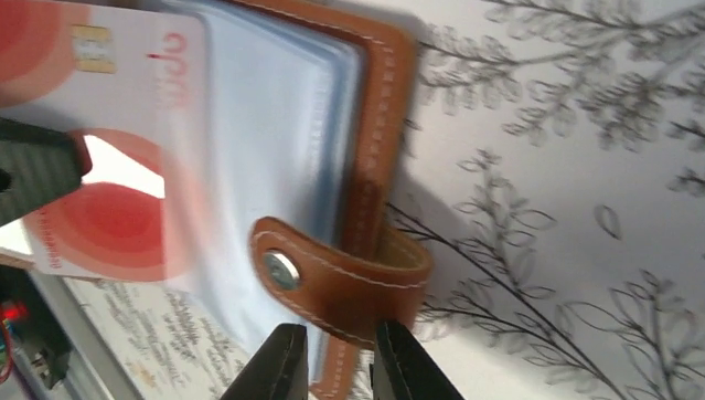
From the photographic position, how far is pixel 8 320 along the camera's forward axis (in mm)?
316

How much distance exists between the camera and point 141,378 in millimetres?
236

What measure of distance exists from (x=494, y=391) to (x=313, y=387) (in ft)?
0.172

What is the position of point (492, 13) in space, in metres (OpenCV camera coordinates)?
(0.022, -0.030, 0.075)

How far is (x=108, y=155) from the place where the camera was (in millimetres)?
124

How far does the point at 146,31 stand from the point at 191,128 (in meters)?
0.025

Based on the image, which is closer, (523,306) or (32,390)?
(523,306)

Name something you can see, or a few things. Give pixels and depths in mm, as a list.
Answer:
- snap strap (331, 267): 92 mm

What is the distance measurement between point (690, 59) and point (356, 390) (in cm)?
10.7

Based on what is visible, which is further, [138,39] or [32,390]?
[32,390]

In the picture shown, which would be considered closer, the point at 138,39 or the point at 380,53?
the point at 380,53

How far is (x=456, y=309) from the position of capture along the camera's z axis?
0.100 metres

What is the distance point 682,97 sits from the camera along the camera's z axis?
64 mm

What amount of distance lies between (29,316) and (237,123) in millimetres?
267

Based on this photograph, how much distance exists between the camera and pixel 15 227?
13.4 centimetres

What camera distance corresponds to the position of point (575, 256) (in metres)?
0.081

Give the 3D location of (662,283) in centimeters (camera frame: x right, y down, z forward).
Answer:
(4.8, 1.3, 7.4)

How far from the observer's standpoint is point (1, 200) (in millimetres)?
117
